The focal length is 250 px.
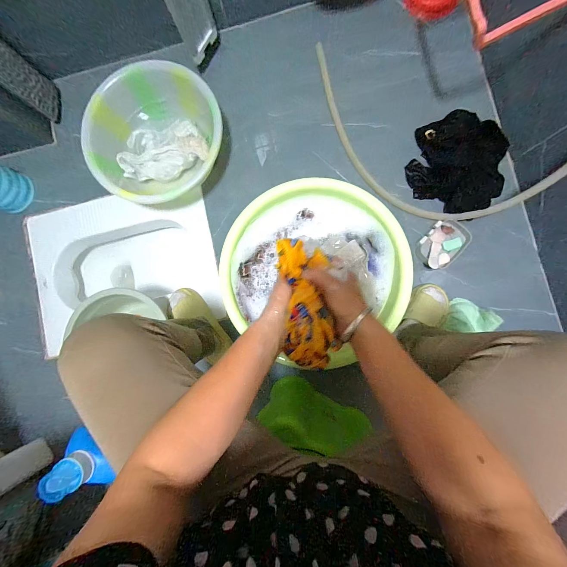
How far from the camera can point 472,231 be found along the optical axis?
672 millimetres

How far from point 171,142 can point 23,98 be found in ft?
1.392

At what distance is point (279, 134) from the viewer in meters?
0.743

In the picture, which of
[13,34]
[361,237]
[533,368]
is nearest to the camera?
[533,368]

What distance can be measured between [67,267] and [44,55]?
0.607 metres

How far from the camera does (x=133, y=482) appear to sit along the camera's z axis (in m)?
0.221

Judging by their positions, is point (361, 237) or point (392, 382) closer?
point (392, 382)

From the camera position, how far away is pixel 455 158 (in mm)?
649

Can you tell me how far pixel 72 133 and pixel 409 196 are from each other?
1.092 m

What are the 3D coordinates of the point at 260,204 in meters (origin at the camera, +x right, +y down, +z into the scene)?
(-0.052, -0.178, 0.559)

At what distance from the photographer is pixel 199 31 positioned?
0.672 metres

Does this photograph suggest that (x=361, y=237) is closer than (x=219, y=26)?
Yes

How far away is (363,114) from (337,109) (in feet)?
0.257

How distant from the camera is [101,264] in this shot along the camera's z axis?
2.881 ft

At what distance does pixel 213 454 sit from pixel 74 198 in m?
1.026

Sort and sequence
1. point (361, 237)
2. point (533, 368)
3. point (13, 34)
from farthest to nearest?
point (13, 34) → point (361, 237) → point (533, 368)

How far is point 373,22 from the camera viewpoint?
720 mm

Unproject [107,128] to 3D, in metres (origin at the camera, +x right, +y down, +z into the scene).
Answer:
(-0.489, -0.430, 0.688)

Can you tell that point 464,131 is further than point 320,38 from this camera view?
No

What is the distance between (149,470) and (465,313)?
2.445ft

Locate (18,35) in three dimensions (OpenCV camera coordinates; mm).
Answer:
(-696, -652, 651)

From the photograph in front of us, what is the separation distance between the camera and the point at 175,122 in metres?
0.716

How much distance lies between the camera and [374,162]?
0.703 meters
